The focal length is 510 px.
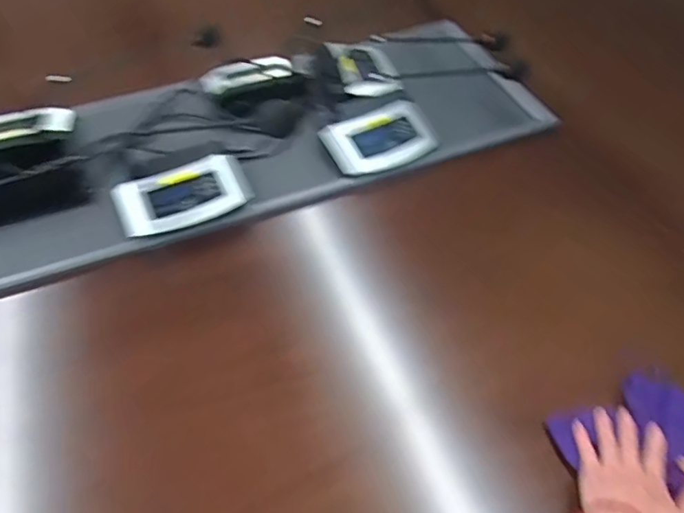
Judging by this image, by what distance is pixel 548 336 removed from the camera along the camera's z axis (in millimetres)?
1150

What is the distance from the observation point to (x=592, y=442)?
0.59 m

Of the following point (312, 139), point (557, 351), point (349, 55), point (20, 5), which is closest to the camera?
point (312, 139)

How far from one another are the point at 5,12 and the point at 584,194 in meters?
1.57

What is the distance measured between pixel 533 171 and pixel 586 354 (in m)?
0.43

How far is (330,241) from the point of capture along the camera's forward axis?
263.3 cm

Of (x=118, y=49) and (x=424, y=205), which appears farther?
(x=118, y=49)

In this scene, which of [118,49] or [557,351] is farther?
[118,49]

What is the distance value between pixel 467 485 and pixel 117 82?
201.3 cm

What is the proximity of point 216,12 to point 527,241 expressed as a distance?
1021 millimetres

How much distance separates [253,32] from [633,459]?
51.59 inches

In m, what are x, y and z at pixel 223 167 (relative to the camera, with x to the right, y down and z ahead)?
(-0.200, -0.149, 0.856)

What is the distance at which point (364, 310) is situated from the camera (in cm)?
272.1

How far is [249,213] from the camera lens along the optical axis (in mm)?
858

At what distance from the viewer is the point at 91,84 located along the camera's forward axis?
1.55m

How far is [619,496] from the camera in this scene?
1.623ft

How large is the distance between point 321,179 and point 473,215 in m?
0.36

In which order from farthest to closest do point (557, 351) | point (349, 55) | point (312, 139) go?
point (557, 351) → point (349, 55) → point (312, 139)

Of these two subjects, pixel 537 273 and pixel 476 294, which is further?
pixel 476 294

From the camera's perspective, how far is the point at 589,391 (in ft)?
3.71

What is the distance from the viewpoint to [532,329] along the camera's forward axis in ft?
3.83

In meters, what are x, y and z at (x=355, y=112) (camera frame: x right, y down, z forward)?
(0.026, -0.273, 0.969)

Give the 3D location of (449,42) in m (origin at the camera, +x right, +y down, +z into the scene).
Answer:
(0.236, -0.470, 1.116)
